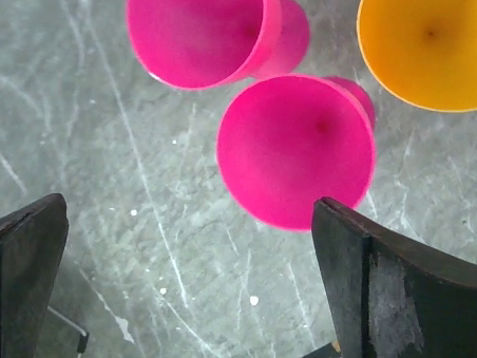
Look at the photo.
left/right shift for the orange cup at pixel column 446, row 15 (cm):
right by 15.4
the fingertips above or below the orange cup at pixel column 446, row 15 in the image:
below
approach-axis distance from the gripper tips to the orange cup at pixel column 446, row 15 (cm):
15.0
